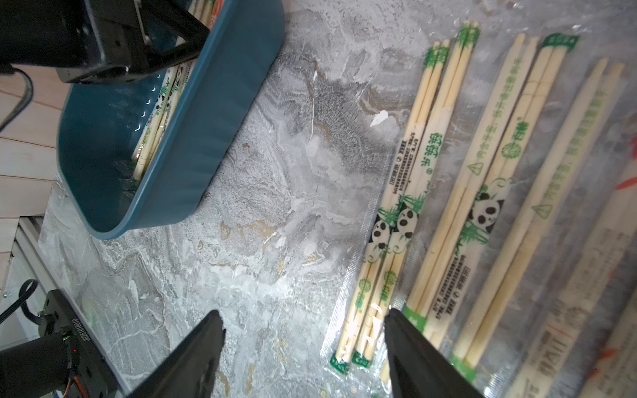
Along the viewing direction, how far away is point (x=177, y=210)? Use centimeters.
Close to 19.0 cm.
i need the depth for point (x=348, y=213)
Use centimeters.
Depth: 15.5 cm.
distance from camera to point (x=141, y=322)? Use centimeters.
Roughly 24.7 cm from the viewpoint.
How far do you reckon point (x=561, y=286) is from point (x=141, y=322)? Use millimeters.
Somewhere around 348 mm.
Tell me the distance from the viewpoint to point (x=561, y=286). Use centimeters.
10.7 cm from the camera.
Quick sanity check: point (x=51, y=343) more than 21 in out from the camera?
no
